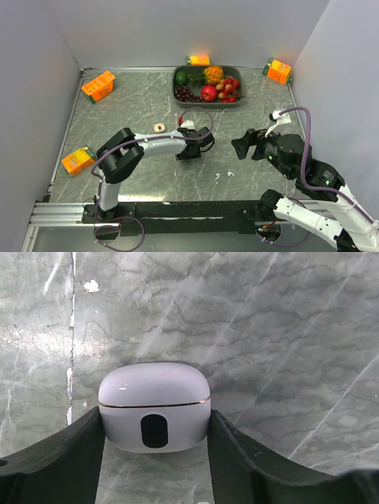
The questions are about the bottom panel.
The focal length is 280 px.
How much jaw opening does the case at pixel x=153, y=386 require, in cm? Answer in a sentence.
The true width of the case at pixel x=153, y=386 is 5.1 cm.
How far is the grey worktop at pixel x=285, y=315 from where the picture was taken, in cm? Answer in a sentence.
Relative to the camera, the grey worktop at pixel x=285, y=315 sits at a depth of 13.3 cm.
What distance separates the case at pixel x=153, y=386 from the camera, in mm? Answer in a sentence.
The depth of the case at pixel x=153, y=386 is 124 mm.
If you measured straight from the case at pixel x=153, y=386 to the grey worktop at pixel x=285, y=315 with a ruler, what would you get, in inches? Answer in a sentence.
The Euclidean distance from the case at pixel x=153, y=386 to the grey worktop at pixel x=285, y=315 measures 2.8 in.
